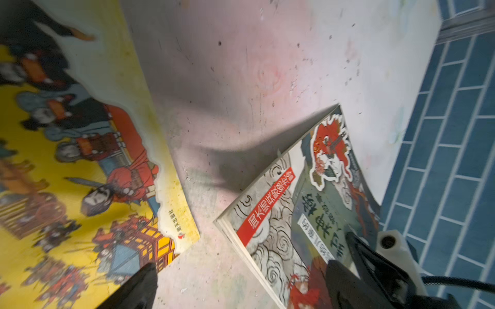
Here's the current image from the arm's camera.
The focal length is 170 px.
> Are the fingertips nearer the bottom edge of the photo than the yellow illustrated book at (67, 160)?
Yes
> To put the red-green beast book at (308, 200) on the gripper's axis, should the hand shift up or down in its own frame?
Down
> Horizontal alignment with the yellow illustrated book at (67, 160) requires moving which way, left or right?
Left
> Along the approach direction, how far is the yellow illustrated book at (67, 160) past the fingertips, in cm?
About 1.9 cm
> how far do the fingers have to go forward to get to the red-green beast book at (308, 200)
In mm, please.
About 83 mm
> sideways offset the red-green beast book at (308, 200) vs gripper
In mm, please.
Right: 69 mm
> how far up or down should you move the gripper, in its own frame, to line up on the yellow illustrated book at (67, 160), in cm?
Up: 5.0 cm
